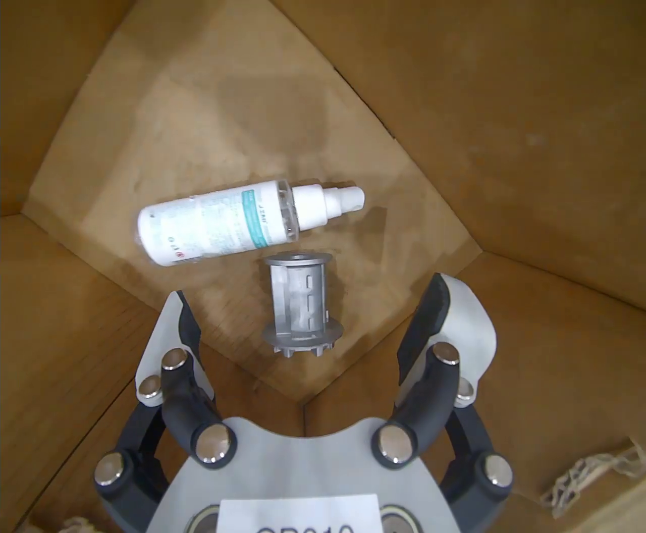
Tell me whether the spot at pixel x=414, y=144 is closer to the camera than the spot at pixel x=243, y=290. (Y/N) Y
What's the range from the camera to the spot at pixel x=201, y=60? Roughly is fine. 145 millimeters
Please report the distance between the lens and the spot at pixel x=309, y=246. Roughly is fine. 192 millimeters
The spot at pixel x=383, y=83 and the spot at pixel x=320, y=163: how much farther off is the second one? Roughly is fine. 49 millimeters
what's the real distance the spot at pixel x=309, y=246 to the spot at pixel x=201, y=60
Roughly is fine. 141 millimeters
